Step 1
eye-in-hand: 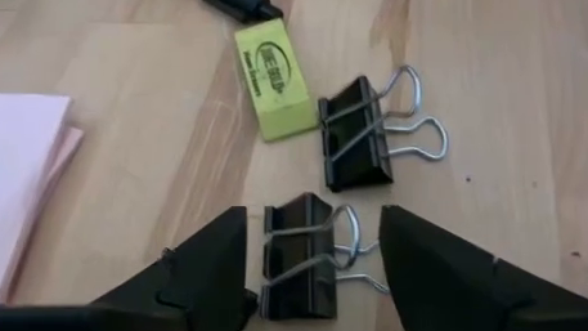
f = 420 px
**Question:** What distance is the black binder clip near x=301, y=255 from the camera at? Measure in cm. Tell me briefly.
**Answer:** Approximately 12.0 cm.

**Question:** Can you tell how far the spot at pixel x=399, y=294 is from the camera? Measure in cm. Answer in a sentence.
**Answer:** The spot at pixel x=399, y=294 sits about 9.4 cm away.

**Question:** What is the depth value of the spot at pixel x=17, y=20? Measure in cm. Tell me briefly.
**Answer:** Approximately 19.4 cm.

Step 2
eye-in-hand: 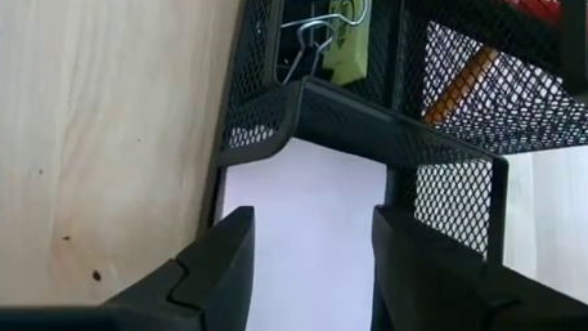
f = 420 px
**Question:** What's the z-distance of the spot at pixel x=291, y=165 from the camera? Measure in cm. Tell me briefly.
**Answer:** Looks like 17.1 cm.

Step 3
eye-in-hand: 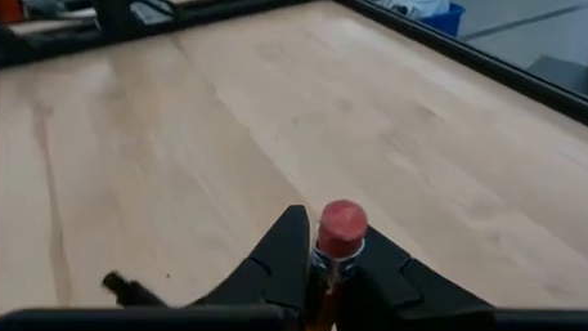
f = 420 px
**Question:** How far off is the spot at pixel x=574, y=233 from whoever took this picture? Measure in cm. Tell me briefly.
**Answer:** Somewhere near 30.7 cm.

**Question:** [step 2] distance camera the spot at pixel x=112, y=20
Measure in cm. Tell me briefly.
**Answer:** 13.5 cm from the camera.

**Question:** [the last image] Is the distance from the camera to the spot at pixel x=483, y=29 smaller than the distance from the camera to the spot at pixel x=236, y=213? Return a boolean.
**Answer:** False

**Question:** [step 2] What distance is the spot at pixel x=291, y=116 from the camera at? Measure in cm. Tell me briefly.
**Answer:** 11.5 cm, roughly.

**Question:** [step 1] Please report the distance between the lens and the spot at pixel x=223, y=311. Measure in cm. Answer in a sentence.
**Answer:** It's roughly 7.8 cm from the lens.

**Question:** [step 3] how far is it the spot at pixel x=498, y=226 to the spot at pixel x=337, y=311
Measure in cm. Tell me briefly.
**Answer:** Looks like 26.6 cm.

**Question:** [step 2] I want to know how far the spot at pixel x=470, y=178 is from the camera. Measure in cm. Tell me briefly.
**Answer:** 17.4 cm from the camera.

